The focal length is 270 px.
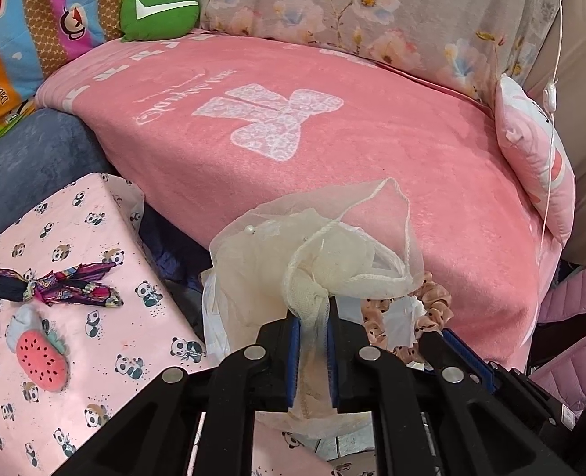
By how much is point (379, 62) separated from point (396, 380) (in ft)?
3.14

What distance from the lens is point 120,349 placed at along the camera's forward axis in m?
0.23

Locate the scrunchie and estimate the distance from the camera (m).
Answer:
(432, 303), 0.161 m

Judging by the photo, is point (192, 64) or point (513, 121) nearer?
point (513, 121)

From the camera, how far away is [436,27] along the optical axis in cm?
53.1

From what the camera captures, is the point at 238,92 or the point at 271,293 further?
the point at 238,92

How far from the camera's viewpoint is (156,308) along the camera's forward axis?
270 mm

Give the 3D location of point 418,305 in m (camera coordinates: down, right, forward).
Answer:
(0.043, 0.079, 0.154)

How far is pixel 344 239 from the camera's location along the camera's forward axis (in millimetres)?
115

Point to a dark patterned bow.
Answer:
(57,286)

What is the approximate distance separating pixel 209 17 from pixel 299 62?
0.57 metres

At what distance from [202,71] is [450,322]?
2.544 feet

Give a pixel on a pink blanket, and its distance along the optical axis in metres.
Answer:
(311,143), 0.414 metres

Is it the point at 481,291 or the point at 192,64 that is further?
the point at 192,64

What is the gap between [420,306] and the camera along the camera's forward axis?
15.4cm

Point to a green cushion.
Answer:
[160,11]

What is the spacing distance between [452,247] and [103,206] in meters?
0.52

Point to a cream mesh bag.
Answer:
(311, 244)

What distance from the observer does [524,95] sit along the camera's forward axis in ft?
1.47

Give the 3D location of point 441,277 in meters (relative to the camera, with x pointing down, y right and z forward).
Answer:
(0.056, 0.205, 0.333)

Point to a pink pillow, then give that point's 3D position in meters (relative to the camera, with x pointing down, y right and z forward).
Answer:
[535,156], at (-0.170, 0.510, 0.378)

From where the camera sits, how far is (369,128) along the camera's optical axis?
468 millimetres

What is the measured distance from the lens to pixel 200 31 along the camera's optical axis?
858 mm
